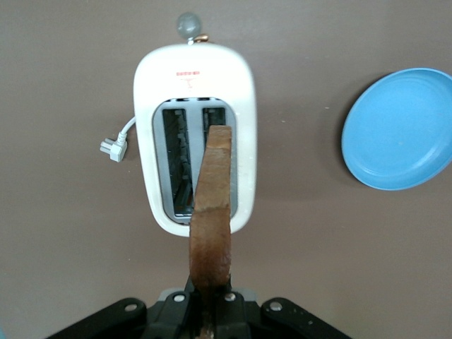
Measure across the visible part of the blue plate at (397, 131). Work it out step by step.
Physical size ≈ 19.6 cm
Opposite edges: (396, 72), (396, 189)
Size in the image = 189 − 72 = 117 px
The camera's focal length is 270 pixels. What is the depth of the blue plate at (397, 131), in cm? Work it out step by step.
Distance from the camera = focal length × physical size ÷ size in the image = 270 × 19.6 ÷ 117 = 45.2 cm
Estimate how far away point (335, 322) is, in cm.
62.2
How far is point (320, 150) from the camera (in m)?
0.468
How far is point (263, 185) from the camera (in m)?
0.493
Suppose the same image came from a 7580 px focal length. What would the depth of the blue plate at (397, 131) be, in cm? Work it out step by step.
Distance from the camera = focal length × physical size ÷ size in the image = 7580 × 19.6 ÷ 117 = 1269.8 cm
